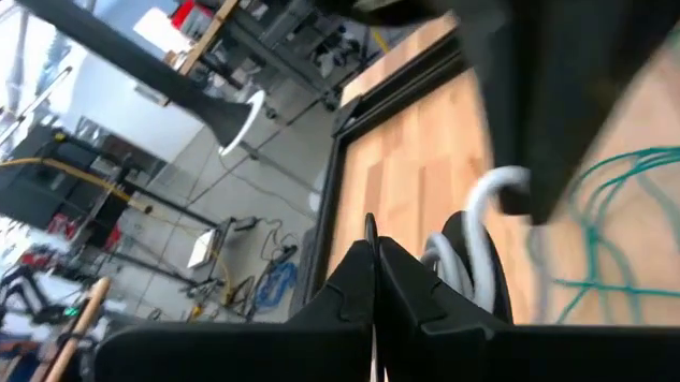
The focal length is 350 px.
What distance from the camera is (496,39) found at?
3.49 inches

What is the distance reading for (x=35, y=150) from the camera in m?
1.960

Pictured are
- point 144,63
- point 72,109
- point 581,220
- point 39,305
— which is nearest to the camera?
point 581,220

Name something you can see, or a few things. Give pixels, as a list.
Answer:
- white cord (475, 221)

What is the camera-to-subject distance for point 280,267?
2.018 m

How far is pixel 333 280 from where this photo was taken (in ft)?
0.243

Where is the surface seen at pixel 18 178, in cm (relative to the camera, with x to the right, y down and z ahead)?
(-180.2, -6.9, 194.7)

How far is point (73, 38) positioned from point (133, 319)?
164.2cm

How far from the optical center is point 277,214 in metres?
2.436

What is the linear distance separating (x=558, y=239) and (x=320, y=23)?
7.785ft

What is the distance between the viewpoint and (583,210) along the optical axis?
0.815ft

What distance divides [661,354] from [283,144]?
3.112 meters

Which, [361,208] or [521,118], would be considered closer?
[521,118]

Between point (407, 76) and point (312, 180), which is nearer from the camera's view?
point (407, 76)

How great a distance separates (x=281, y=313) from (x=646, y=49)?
1.871 m

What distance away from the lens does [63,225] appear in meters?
2.089

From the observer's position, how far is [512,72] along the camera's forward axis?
88 millimetres

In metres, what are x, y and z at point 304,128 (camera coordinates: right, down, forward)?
(-0.291, -0.515, 2.870)
